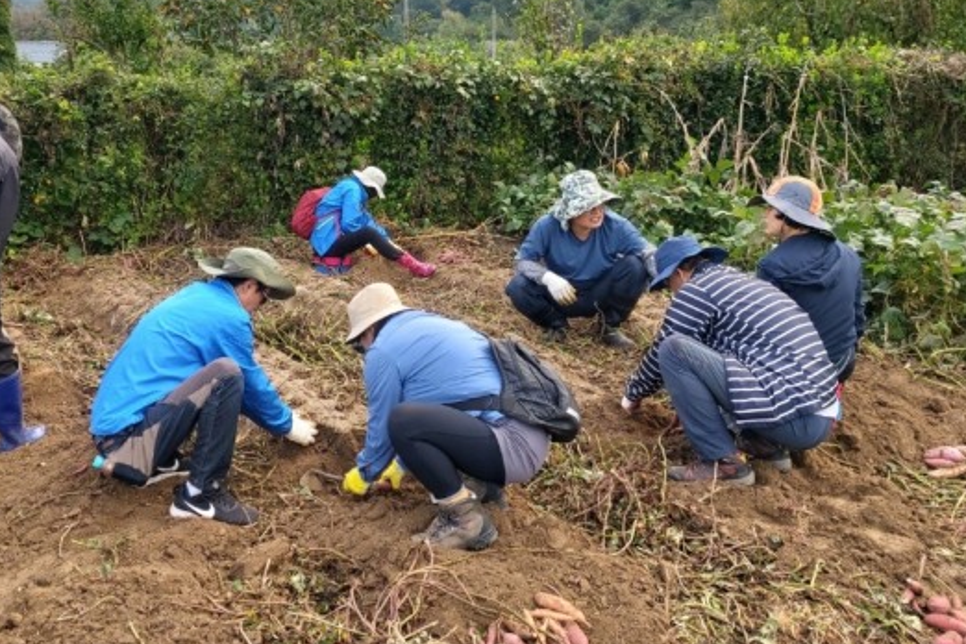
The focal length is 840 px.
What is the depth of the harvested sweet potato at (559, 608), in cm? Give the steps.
Edge pixels: (532, 597), (586, 618)
Actual size ≈ 18.5 cm
Size in pixels = √((586 - 532)² + (618 - 597)²) = 58 px
Depth = focal length × actual size / size in pixels = 840 × 18.5 / 58 = 267.9 cm
